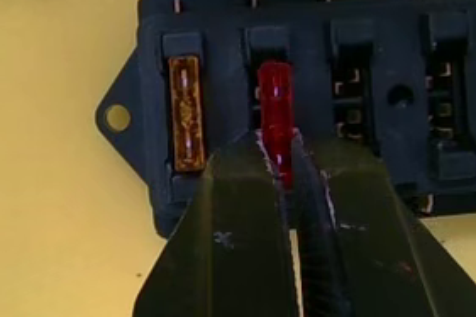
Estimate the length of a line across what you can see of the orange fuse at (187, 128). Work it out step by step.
Physical span ≈ 2.0 cm
Edge pixels: (183, 57), (190, 172)
Span in the image = √((190 - 183)² + (172 - 57)²) = 115 px
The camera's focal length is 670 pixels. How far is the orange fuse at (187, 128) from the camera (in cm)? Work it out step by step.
Distance = focal length × physical span / span in the image = 670 × 2.0 / 115 = 11.7 cm
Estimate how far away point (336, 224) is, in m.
0.070
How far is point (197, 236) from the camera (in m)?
0.071
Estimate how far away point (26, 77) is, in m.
0.141
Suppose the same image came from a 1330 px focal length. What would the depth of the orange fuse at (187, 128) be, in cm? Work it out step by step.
Distance = focal length × physical span / span in the image = 1330 × 2.0 / 115 = 23.1 cm
